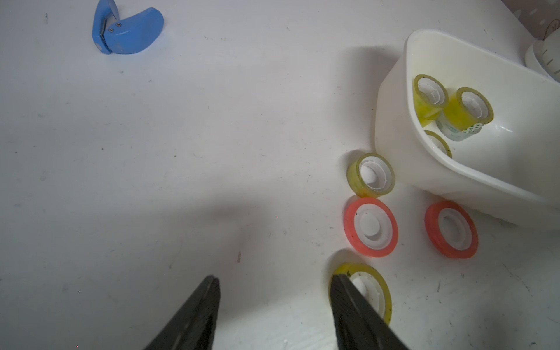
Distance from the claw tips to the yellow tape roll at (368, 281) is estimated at 106 millimeters.
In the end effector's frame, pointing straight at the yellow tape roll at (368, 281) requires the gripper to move down.
